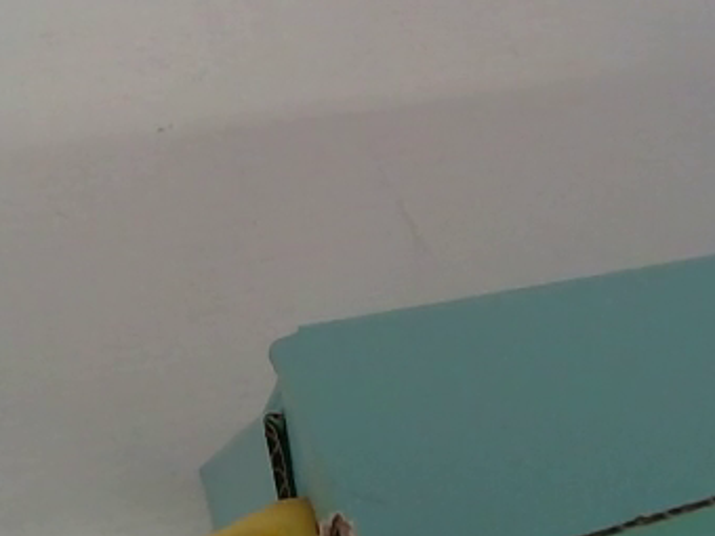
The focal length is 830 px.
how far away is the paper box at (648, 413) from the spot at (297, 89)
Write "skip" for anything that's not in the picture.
roughly 15.1 centimeters
